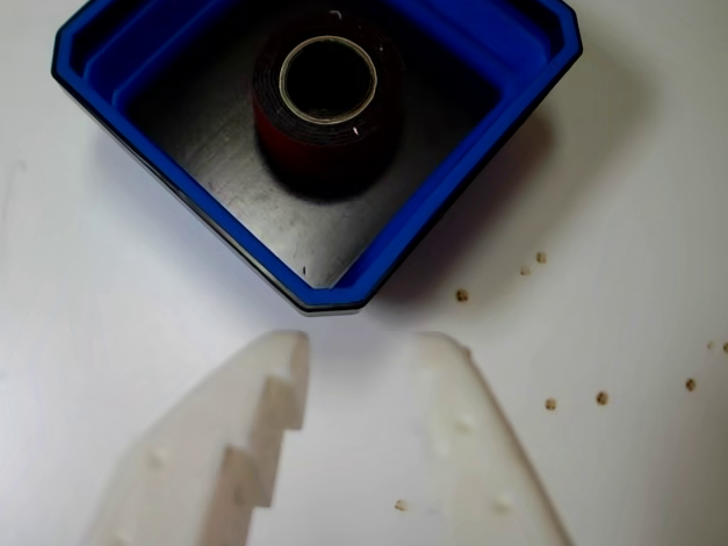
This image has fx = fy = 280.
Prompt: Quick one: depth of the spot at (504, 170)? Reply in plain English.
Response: The picture puts the spot at (504, 170) at a depth of 17.6 cm.

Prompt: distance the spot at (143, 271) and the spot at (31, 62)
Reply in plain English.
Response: The vector from the spot at (143, 271) to the spot at (31, 62) has a length of 16.9 cm.

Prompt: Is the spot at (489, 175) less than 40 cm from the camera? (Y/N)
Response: Y

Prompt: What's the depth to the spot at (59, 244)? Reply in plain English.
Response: In this image, the depth of the spot at (59, 244) is roughly 16.1 cm.

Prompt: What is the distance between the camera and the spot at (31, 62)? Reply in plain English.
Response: The spot at (31, 62) is at a depth of 17.7 cm.

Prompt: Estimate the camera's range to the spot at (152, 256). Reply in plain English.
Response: The camera is separated from the spot at (152, 256) by 16.2 cm.

